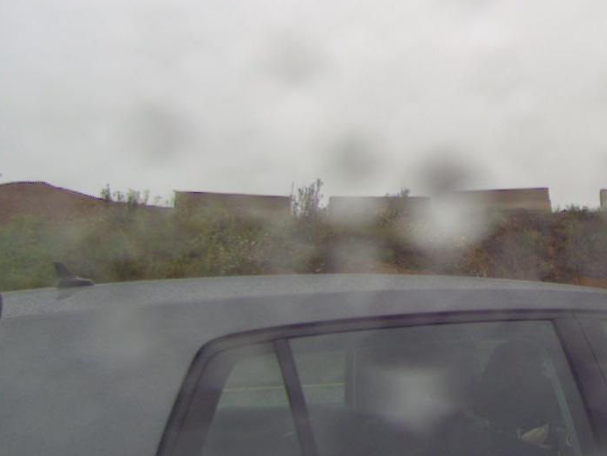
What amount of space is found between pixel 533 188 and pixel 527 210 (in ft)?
5.45

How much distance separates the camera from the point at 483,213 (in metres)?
26.9

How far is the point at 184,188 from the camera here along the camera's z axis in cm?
2715

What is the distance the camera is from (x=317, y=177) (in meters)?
24.3

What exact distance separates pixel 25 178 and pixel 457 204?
1695cm

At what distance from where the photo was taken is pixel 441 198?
2758 centimetres

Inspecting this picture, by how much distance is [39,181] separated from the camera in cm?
3505

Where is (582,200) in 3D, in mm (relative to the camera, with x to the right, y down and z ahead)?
(9161, -891, 27332)

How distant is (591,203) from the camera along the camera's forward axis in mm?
27965

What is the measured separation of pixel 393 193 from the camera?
26.9 m

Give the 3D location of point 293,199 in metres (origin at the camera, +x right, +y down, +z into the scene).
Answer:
(-0.14, -0.75, 24.14)

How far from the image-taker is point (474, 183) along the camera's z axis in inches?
1144

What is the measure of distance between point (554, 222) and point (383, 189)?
18.6ft

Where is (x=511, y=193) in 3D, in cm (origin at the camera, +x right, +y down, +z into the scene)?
(719, -117, 2910)

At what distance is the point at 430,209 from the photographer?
27.0m
